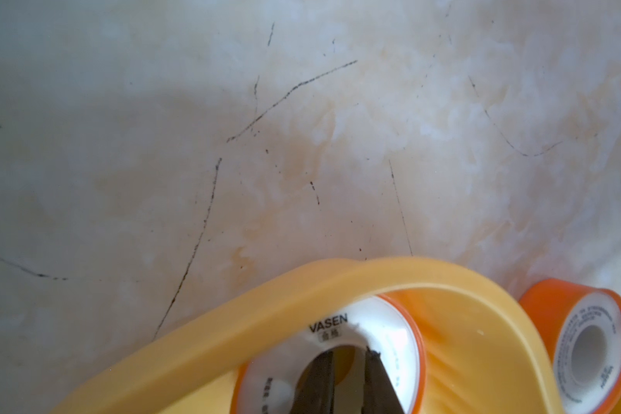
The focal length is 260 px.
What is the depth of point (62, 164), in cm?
8.2
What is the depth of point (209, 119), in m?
0.095
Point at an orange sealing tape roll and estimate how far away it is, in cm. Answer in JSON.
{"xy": [582, 319], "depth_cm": 13.8}
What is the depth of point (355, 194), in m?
0.114
